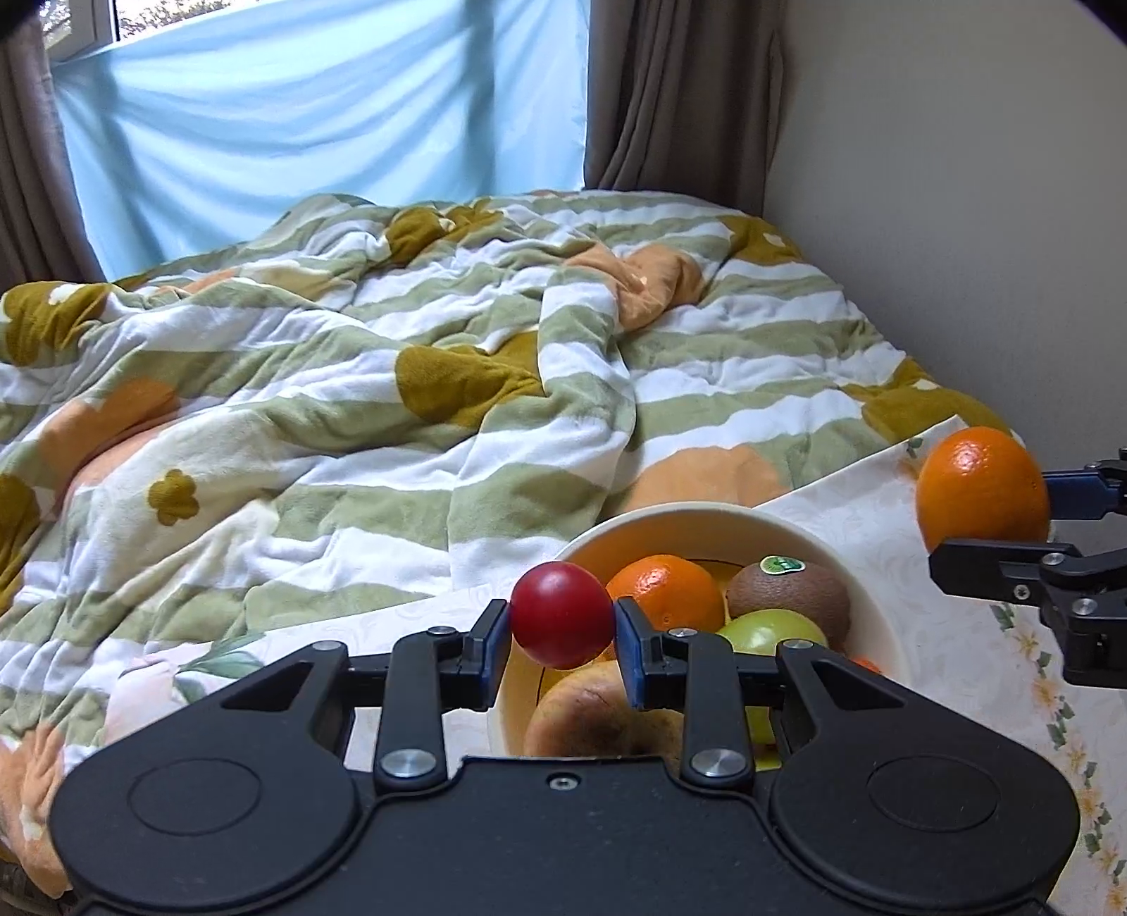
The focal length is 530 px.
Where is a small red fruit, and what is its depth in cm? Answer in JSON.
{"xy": [561, 611], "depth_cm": 13.1}
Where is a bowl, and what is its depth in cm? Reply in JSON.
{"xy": [725, 539], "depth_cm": 25.3}
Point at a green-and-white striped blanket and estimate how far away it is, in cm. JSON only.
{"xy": [365, 405], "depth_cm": 54.1}
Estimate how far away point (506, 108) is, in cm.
100.9
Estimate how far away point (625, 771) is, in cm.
6.1
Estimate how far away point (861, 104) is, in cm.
68.3
